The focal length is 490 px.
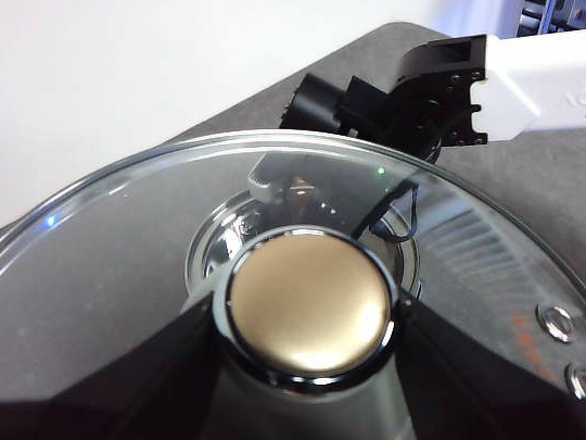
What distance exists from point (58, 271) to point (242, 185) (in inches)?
2.90

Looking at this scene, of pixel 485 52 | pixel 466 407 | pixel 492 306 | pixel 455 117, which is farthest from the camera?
pixel 455 117

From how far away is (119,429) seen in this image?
0.074 m

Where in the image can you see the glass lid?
(115,260)

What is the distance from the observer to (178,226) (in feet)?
0.633

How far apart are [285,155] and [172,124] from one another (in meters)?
0.717

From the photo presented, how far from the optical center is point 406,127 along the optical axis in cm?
34.8

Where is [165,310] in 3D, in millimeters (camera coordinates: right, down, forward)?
(-46, 32, 179)

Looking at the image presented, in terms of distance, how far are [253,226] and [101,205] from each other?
0.057 m

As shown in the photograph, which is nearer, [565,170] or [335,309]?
[335,309]

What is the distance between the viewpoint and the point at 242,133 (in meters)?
0.206

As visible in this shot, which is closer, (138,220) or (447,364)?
(447,364)

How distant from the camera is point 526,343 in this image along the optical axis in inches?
6.54

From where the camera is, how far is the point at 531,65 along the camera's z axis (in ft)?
0.974

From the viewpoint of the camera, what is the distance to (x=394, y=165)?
201 mm

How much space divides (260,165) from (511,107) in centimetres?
19.9

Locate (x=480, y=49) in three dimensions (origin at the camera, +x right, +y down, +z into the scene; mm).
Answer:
(121, -110, 313)

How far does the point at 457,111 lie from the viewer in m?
0.330
